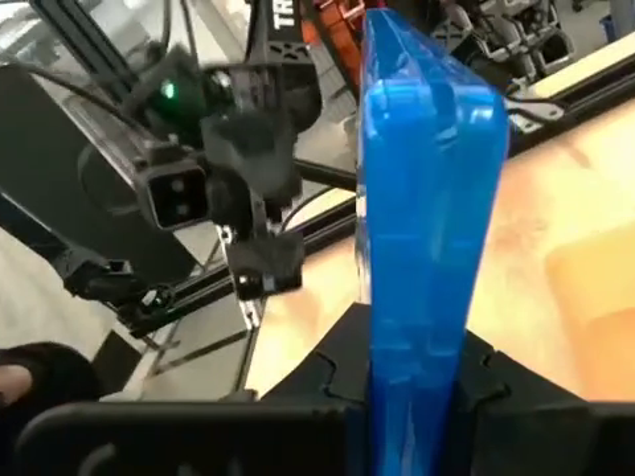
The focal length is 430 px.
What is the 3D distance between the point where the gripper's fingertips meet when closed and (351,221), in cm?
49.7

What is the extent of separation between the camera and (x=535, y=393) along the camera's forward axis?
0.192 feet

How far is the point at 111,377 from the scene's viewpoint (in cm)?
243.8

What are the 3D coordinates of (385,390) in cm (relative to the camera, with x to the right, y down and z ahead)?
(1.1, 2.4, 6.6)

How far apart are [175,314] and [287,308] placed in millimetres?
253

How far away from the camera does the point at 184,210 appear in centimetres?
33.3

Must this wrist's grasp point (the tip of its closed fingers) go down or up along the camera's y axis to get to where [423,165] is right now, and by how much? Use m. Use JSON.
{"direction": "up", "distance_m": 0.028}

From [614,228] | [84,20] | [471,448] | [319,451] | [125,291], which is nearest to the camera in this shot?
[319,451]

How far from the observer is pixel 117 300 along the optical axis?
2.269 feet

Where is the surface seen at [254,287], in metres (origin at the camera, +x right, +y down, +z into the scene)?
(-0.050, 0.040, 0.352)

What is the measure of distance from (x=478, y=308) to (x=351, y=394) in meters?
0.341

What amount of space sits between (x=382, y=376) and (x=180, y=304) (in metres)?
0.686

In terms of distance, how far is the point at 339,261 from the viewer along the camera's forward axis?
57.0cm

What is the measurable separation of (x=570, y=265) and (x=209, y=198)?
0.298 metres

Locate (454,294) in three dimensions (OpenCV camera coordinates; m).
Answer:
(0.019, 0.008, 0.059)

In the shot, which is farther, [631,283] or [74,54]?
[74,54]

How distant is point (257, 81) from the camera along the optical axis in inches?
11.38

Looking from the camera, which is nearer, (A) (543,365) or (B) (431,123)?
(B) (431,123)

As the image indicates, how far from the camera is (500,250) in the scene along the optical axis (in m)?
0.410

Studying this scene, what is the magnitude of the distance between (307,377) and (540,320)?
1.037ft

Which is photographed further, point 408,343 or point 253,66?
point 253,66

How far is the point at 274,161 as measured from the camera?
0.275 meters

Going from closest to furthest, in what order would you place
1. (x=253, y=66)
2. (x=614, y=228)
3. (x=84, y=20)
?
(x=253, y=66) → (x=614, y=228) → (x=84, y=20)

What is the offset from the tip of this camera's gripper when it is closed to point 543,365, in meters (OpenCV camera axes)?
(0.143, 0.072, 0.186)

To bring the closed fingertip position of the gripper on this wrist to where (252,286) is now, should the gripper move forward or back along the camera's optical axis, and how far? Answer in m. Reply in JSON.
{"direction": "forward", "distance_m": 0.242}

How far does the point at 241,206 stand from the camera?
0.325 metres

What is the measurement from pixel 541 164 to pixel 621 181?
0.339 feet
